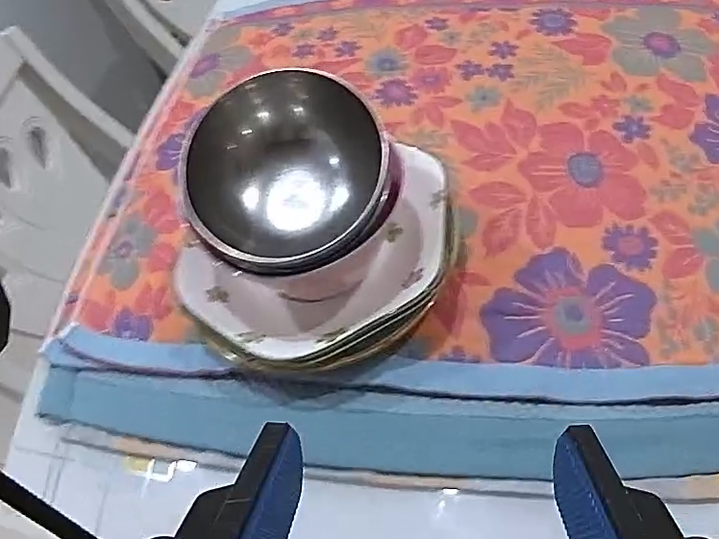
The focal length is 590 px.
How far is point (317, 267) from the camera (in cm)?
32.1
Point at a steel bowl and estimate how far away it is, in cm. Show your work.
Position in the image: (288, 159)
Opposite edges: (190, 224), (378, 122)
Span in pixels = sqrt((378 - 190)^2 + (224 - 122)^2) = 214 px
Actual span: about 12.0 cm
Distance from the camera = focal length * actual span / span in pixels = 590 * 12.0 / 214 = 33.1 cm
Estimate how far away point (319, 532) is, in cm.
33.6
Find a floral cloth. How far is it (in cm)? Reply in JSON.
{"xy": [679, 176], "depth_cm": 43.5}
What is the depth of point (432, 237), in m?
0.378
